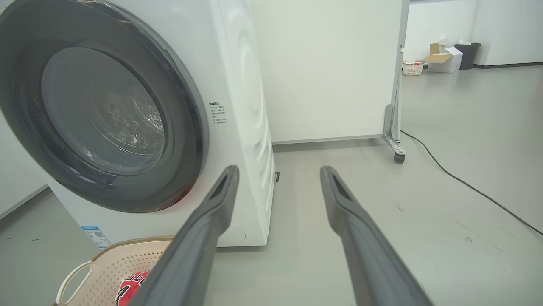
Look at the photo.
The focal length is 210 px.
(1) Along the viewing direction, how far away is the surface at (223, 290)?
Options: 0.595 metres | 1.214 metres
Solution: 0.595 metres
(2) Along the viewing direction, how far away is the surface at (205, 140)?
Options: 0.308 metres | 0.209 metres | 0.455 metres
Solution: 0.455 metres
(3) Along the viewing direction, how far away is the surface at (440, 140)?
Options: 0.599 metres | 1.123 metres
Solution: 1.123 metres
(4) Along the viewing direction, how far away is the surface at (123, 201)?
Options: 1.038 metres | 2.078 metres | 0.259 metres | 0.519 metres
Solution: 0.519 metres
